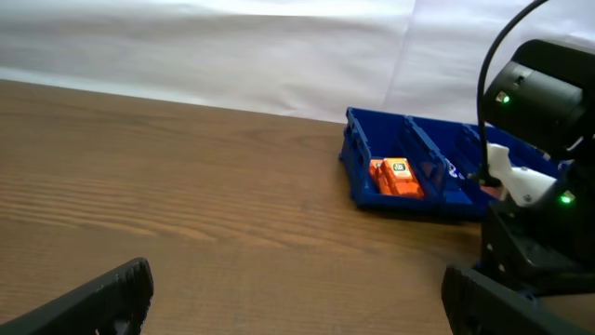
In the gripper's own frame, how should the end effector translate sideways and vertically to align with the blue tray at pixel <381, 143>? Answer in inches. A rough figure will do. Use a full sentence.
In the tool frame, pointing the fingers straight at the blue tray at pixel <381, 143> calls for a shift of 5 inches to the right and 4 inches down.
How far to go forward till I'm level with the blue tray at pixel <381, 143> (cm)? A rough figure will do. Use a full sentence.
Projected onto the approach axis, the distance from the fingertips to the blue tray at pixel <381, 143> comes to 40 centimeters.
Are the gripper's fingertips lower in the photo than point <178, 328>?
No.
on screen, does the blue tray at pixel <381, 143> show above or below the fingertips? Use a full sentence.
The blue tray at pixel <381, 143> appears above the fingertips in the frame.
